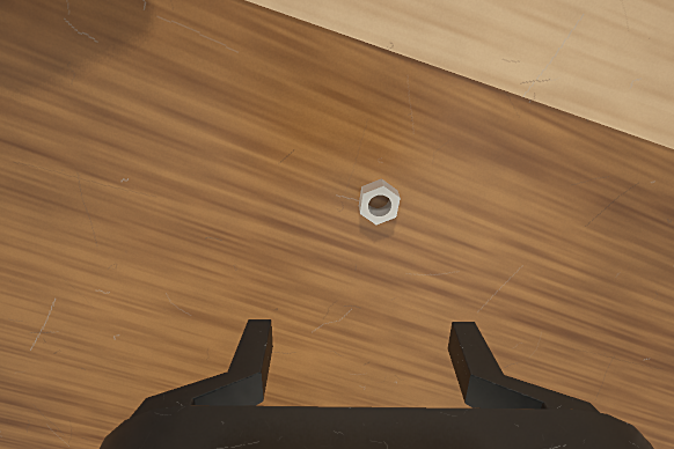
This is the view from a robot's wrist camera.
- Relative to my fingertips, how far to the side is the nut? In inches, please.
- 0.5 inches right
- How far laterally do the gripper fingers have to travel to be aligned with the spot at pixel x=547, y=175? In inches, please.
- 3.3 inches right
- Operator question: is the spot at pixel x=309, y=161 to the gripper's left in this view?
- Yep
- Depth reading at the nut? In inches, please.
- 8.2 inches
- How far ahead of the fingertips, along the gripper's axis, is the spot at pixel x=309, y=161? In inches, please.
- 2.8 inches
